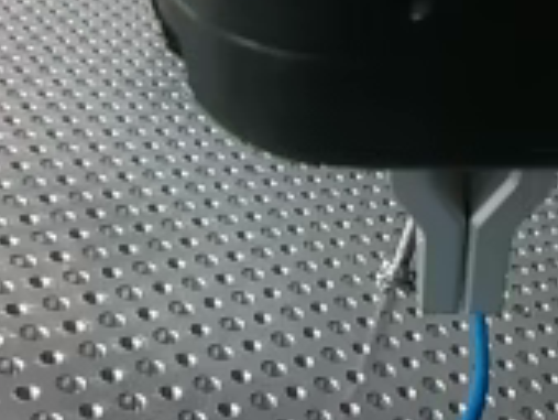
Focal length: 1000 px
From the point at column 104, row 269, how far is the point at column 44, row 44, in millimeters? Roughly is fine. The distance is about 229 millimeters.
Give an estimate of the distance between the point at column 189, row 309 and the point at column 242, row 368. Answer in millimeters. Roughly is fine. About 39 millimeters apart.
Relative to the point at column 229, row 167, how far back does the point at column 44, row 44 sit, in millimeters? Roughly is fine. 79 millimeters, approximately.
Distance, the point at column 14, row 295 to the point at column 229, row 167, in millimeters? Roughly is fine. Close to 162 millimeters.
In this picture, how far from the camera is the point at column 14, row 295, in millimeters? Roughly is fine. Roughly 362 millimeters from the viewpoint.
